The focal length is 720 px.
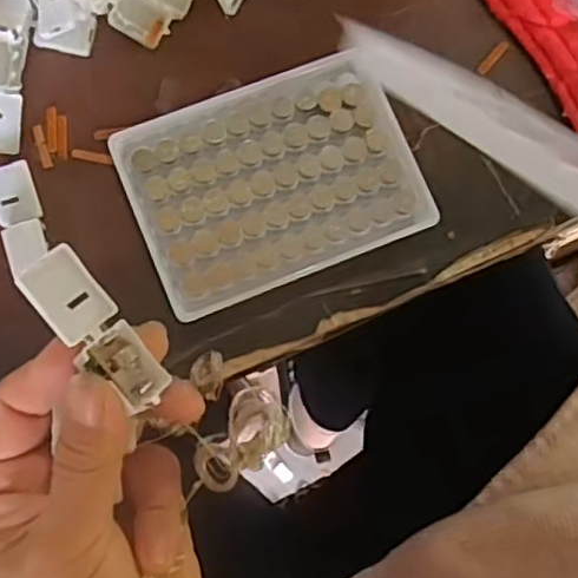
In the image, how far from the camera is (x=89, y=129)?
334mm

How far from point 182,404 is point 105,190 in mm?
140

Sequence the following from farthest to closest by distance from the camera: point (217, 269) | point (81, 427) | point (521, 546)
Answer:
point (521, 546)
point (217, 269)
point (81, 427)

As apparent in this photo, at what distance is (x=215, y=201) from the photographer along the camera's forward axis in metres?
0.331

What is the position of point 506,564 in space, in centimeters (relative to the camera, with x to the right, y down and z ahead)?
(11.1, 14.1, 37.2)

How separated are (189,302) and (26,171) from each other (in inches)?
3.80

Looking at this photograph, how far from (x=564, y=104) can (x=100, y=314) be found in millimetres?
256

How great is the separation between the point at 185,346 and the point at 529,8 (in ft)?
0.777

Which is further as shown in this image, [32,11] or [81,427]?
[32,11]

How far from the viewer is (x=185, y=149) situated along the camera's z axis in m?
0.332

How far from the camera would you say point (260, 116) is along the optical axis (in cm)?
33.8

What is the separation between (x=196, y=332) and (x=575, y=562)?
0.231 metres

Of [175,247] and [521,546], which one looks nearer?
[175,247]

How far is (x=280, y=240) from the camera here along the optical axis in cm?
32.9

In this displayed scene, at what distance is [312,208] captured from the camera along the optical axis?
33.4 centimetres

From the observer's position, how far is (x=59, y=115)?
1.095ft

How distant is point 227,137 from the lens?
0.335m

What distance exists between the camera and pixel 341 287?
334mm

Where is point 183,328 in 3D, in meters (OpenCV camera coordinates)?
(-0.047, 0.018, 0.318)

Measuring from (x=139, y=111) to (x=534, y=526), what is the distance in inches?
11.67

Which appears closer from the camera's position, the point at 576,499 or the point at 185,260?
the point at 185,260

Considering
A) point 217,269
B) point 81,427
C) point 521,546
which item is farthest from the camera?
point 521,546

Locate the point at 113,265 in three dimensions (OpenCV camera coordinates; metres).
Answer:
(-0.079, -0.010, 0.319)
